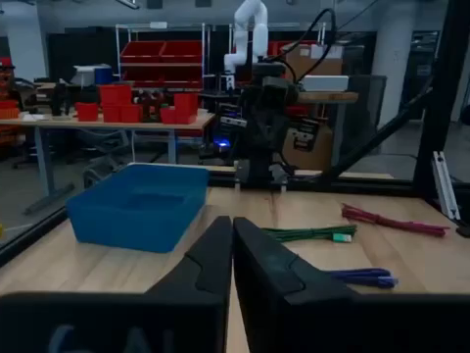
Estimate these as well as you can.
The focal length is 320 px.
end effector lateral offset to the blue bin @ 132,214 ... left 12.4 centimeters
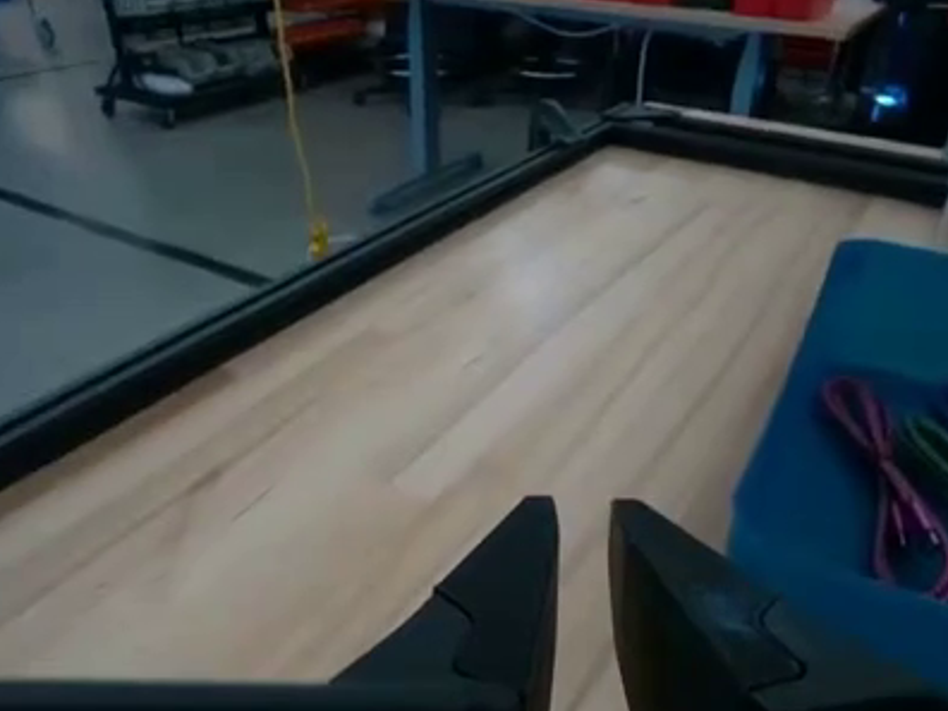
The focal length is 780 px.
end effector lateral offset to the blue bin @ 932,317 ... right 18.9 centimeters
